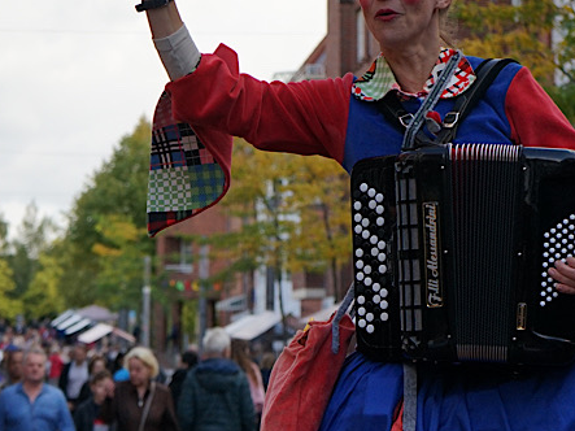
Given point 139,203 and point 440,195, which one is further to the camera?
point 139,203

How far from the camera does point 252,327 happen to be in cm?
4717

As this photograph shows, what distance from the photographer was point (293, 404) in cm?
377

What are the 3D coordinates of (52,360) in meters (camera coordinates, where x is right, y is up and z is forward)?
(-5.73, -3.53, 41.36)

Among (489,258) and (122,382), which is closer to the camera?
(489,258)

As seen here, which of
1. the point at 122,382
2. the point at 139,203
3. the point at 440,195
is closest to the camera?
the point at 440,195

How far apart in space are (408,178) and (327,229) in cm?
3375

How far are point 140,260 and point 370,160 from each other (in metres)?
67.6

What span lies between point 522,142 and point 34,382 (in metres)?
11.1

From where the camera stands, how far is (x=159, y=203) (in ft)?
13.2

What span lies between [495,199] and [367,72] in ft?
2.24

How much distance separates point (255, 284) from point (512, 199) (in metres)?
62.7

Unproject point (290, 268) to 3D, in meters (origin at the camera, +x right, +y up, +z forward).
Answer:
(0.06, -1.19, 38.40)

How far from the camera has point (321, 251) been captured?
3738 cm

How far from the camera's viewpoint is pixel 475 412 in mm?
3583

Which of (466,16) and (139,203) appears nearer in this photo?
(466,16)

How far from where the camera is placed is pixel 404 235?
357 centimetres

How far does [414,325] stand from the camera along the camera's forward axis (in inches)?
141

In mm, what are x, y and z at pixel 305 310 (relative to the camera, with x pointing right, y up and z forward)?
(597, -3149, 56151)

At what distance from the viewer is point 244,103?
390cm

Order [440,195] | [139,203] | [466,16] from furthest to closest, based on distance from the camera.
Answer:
[139,203]
[466,16]
[440,195]

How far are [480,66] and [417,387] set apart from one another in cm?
79

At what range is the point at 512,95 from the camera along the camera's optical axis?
3857 mm
